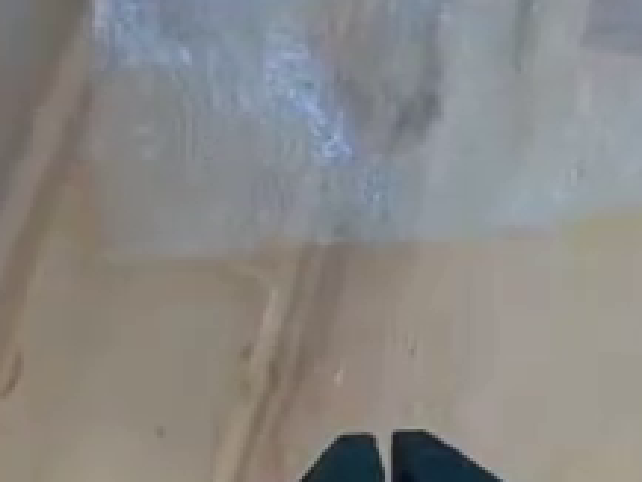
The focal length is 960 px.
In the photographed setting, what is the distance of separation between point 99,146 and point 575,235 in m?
0.181

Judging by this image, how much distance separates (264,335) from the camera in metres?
0.339

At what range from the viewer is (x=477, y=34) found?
1.247 feet

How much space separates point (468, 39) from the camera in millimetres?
380

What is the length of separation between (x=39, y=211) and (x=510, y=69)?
18.7cm

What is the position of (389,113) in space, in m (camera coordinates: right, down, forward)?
(0.025, -0.047, 0.369)

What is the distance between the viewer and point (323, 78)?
0.377m

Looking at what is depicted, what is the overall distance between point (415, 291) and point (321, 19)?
120 millimetres

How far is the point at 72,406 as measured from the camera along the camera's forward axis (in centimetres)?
33.2

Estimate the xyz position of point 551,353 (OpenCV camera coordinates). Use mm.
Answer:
(79, 39, 330)

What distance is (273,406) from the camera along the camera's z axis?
1.077 ft

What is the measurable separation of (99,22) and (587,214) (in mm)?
207

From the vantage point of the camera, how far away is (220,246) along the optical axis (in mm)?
353

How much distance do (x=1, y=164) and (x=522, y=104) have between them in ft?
0.652

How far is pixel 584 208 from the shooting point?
0.350 meters

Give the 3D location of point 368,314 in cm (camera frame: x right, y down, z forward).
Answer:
(1.6, 2.7, 33.9)

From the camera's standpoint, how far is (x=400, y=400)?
327 millimetres

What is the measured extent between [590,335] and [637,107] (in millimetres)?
91
